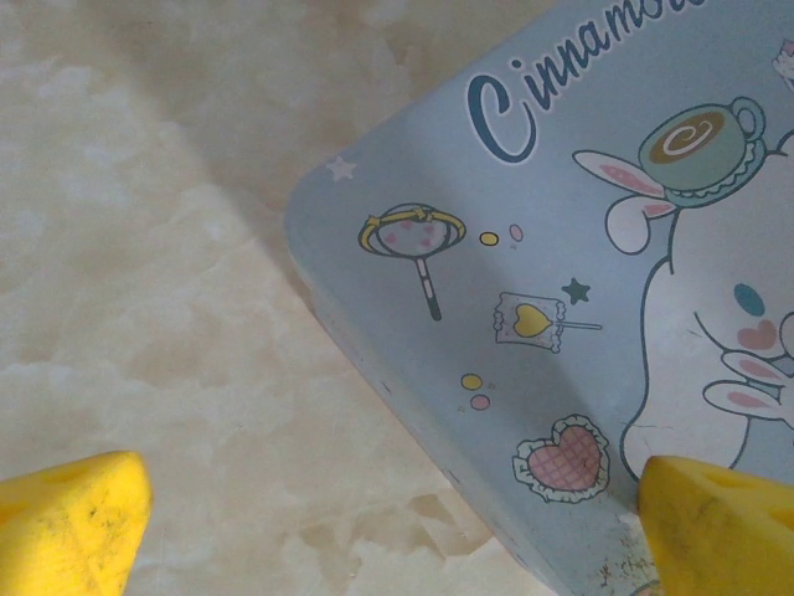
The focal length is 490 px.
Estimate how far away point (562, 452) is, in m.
0.09
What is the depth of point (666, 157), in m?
0.11
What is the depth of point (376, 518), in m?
0.16
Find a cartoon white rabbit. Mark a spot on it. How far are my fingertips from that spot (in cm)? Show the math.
Where the fingertips would meet: pixel (393, 480), depth: about 9.4 cm
Cartoon white rabbit: pixel (717, 303), depth: about 10.3 cm
Ahead = object depth - fingertip depth = 10.3 - 9.4 = 0.9 cm
Right of the fingertips: about 6.9 cm
Down from the fingertips: about -3.4 cm
Straight-line distance = sqrt(ahead^2 + right^2 + down^2) = sqrt(0.9^2 + 6.9^2 + (-3.4)^2) = 7.7 cm
